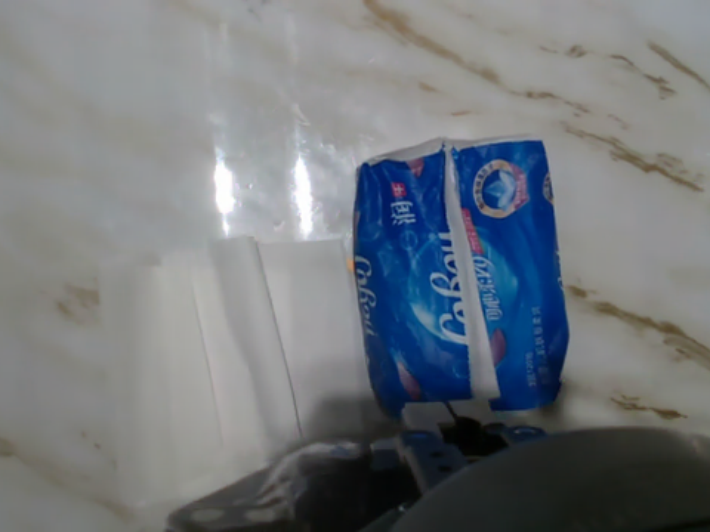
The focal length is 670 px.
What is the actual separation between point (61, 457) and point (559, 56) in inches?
14.47

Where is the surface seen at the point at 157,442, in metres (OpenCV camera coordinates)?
(-0.112, 0.100, 0.376)

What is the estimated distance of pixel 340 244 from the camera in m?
0.389

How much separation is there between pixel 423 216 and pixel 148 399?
7.29 inches

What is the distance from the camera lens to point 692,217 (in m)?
0.401

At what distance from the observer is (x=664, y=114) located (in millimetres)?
401

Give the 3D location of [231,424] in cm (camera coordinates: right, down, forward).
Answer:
(-7.0, 9.1, 37.9)

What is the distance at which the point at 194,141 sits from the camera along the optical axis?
1.260 ft

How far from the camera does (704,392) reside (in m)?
0.399

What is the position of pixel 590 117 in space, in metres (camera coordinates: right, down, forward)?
(0.138, -0.087, 0.399)

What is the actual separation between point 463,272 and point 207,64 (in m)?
0.189

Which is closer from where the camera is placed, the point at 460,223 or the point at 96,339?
the point at 460,223

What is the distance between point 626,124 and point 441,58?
11.5 centimetres

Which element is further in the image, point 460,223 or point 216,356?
point 216,356

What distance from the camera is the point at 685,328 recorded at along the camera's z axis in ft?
1.311

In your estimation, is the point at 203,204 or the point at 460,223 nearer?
the point at 460,223

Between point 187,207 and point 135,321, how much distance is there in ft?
0.234

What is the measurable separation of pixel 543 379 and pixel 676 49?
213 mm

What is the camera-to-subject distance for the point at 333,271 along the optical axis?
1.272 feet

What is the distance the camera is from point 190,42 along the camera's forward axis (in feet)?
1.264

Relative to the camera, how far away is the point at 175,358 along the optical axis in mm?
377
